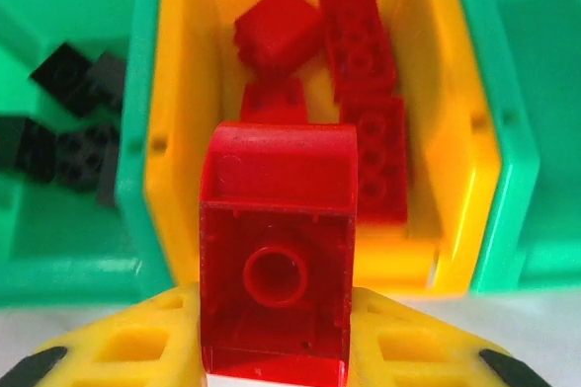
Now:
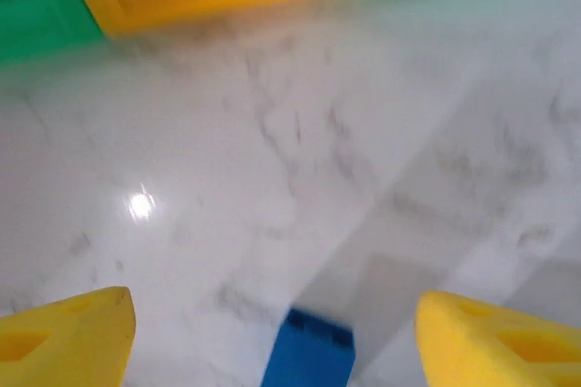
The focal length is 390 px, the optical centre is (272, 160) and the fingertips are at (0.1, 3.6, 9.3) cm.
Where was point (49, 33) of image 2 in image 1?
[127, 296]
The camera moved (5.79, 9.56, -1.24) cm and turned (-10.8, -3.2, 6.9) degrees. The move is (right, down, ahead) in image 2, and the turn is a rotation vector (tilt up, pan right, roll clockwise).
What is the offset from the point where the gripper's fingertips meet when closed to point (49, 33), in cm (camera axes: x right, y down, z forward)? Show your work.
Match in image 1: (127, 296)
Lens distortion: small
With the camera's turn undone = (127, 296) rotated by (10.8, 3.2, -6.9) degrees = (170, 230)
Shift in y = 230 - 33 = 197 px
Pixels from centre = 230 - 160 = 70 px
Depth = (focal length * move down - pixels from centre * move ahead) / shift = (390 * 9.56 - 70 * (-1.24)) / 197 = (3728.4 - (-86.8)) / 197 = 3815.2 / 197 = 19.4 cm
Right of the camera = (x - centre x) * depth / focal length = (49 - 272) * 19.4 / 390 = -11.1 cm
Down from the camera = (y - centre y) * depth / focal length = (33 - 160) * 19.4 / 390 = -6.3 cm
From the fingertips = (right, down, depth) - fingertips = (-11.1, -6.3, 19.4) - (0.1, 3.6, 9.3) = (-11.2, -9.9, 10.1) cm
Is that point where the fingertips would close? no
